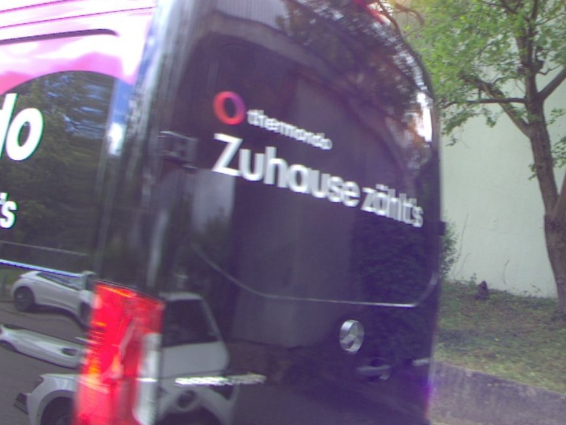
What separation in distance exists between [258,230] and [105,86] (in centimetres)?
63

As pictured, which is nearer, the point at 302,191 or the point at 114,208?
the point at 114,208

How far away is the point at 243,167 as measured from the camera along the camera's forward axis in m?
2.06

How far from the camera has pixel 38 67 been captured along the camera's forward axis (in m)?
2.40

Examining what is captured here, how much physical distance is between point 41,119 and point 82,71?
0.75ft

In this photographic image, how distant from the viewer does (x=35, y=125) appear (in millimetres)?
2321

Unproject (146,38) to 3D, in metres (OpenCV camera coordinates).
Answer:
(-0.40, -0.50, 2.08)

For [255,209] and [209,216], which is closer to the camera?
[209,216]

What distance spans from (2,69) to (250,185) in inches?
43.0

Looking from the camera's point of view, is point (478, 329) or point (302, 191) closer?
point (302, 191)

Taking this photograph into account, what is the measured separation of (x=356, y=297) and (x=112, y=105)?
1052 millimetres

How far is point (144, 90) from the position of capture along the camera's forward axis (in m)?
1.97

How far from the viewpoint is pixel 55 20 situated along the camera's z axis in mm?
2400

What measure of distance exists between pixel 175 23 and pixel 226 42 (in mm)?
167

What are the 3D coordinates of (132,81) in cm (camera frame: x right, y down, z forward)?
(-43, -37, 200)

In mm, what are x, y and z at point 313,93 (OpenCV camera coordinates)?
(114, -399, 2236)

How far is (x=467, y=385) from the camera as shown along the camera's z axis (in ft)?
19.8

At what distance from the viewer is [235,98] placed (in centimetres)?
204

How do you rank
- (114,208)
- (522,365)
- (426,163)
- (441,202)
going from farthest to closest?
1. (522,365)
2. (441,202)
3. (426,163)
4. (114,208)

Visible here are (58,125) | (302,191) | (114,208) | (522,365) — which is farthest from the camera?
(522,365)

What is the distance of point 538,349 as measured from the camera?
22.0 feet

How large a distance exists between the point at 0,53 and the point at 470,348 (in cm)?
560

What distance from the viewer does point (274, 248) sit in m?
2.16
